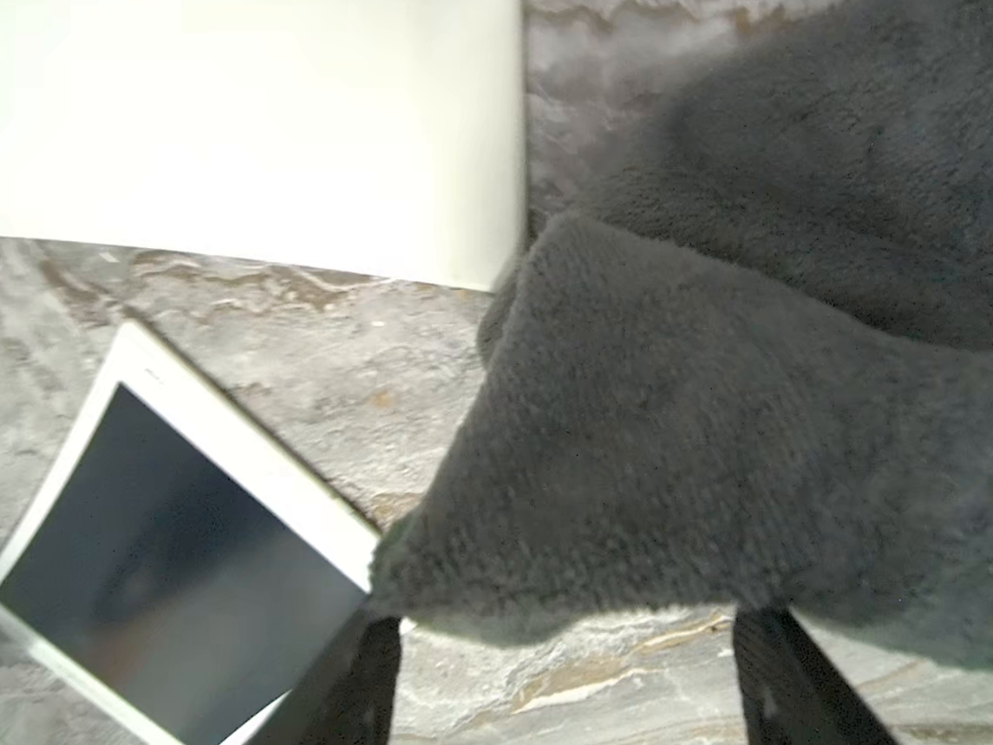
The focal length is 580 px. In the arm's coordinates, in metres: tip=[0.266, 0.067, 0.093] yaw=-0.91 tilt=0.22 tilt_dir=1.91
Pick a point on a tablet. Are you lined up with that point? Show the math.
Tablet: at (179, 572)
Where the gripper would land: (584, 630)
Gap right in the picture ~ -0.205 m
Gap up in the picture ~ -0.125 m (as if seen from straight overhead; perspective puts the point's pixel above the landing spot)
Picture right, in the arm's axes = (cos(yaw), sin(yaw)) = (cos(-0.91), sin(-0.91)) = (0.614, -0.790)
Picture up, in the arm's axes = (-sin(yaw), cos(yaw)) = (0.790, 0.614)
Move = gap right * picture right + gap up * picture up = -0.205 * (0.614, -0.790) + (-0.125) * (0.790, 0.614) = (-0.225, 0.085) m
Target = tip + move = (0.266, 0.067) + (-0.225, 0.085) = (0.041, 0.152) m
Length of the move = sqrt((-0.225)**2 + 0.085**2) = 0.241 m
Lined up (within 0.02 m)? 0.241 >= 0.02, so no
